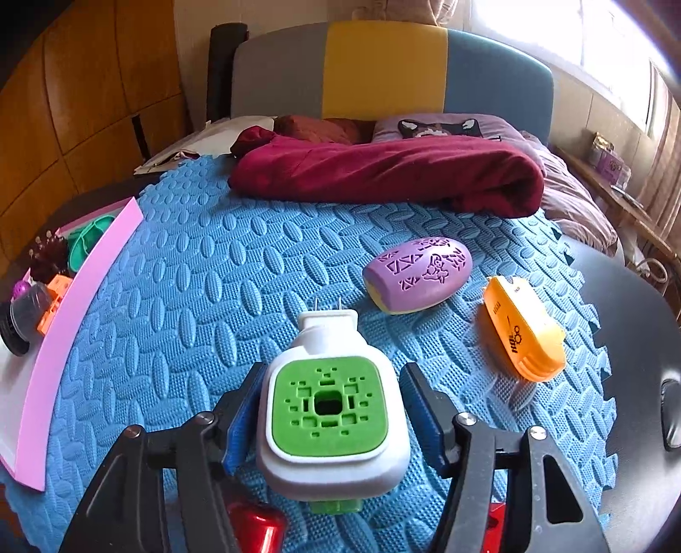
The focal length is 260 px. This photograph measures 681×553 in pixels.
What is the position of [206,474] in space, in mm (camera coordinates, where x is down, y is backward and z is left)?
(45, -49, 33)

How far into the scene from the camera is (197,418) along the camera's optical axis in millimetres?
70

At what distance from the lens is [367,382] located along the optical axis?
0.08 meters

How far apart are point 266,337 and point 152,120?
1354mm

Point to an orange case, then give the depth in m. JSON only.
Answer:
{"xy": [521, 334], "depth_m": 0.113}

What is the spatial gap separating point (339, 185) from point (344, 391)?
18.7 cm

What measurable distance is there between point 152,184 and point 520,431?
0.51 metres

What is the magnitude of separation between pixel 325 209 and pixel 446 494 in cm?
22.2

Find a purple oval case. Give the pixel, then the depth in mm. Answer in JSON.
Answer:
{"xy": [419, 274], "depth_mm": 132}

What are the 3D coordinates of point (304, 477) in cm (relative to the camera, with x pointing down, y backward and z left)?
(5.1, -6.0, 0.8)

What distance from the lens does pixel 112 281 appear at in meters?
0.17

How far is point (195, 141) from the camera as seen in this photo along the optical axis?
1.579 ft

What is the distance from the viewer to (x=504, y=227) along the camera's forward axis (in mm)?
213

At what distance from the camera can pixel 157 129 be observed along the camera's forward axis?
0.85 m

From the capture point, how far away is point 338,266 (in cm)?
17.4

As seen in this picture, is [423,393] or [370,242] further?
[370,242]

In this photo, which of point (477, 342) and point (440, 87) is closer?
point (477, 342)

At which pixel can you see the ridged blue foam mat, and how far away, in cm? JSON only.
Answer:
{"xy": [213, 277], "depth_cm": 16.9}

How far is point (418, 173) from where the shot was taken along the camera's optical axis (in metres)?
0.20

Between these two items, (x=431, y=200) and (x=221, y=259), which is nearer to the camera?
(x=221, y=259)
